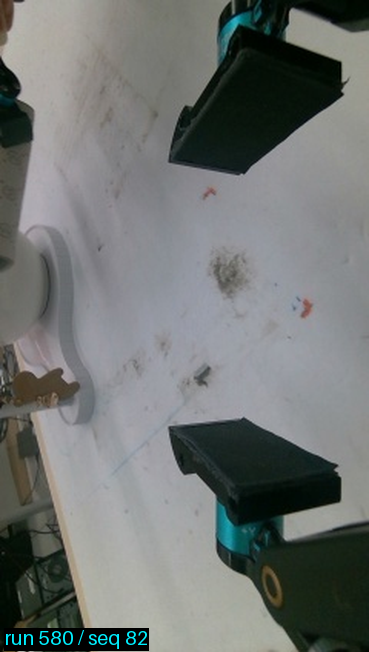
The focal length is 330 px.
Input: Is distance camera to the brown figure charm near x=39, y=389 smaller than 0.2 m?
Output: no
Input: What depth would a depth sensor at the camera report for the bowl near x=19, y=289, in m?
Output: 0.325 m
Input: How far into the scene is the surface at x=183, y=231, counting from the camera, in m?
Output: 0.229 m
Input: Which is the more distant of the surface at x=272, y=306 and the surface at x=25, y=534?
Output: the surface at x=25, y=534
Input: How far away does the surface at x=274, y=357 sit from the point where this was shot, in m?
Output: 0.177 m
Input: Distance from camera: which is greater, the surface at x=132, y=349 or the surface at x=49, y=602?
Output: the surface at x=49, y=602
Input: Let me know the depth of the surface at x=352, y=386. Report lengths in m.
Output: 0.148 m
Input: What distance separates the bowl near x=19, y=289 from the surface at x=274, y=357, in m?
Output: 0.261 m
